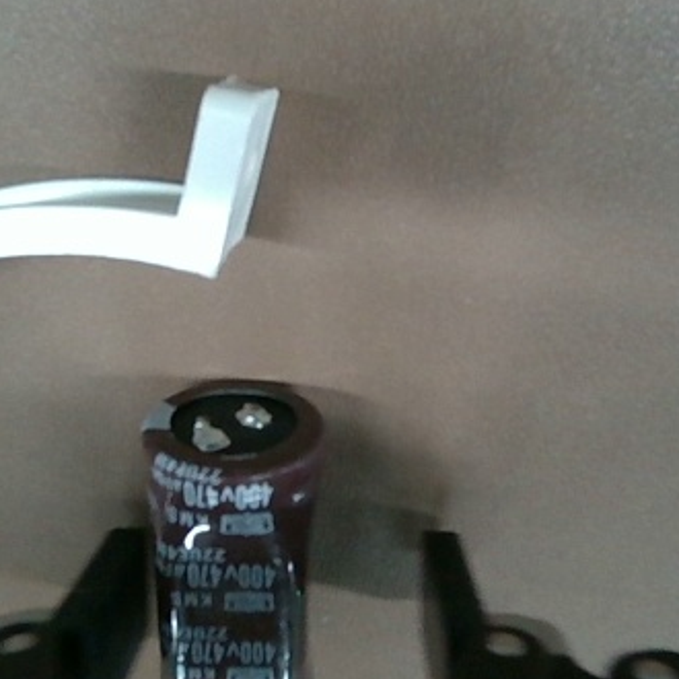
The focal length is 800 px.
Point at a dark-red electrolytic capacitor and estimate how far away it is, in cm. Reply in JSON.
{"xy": [233, 564], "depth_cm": 12.6}
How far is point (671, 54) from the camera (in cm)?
12.3
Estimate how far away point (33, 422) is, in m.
0.150
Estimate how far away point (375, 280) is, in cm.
13.8
